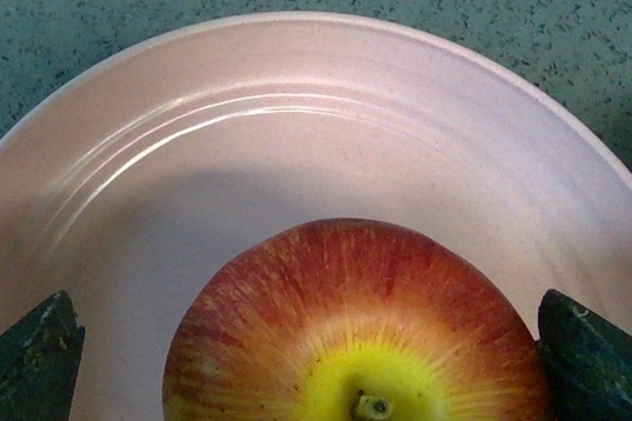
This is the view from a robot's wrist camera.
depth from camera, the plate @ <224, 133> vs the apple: farther
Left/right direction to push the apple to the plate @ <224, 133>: left.
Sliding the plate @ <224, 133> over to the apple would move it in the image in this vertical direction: down.
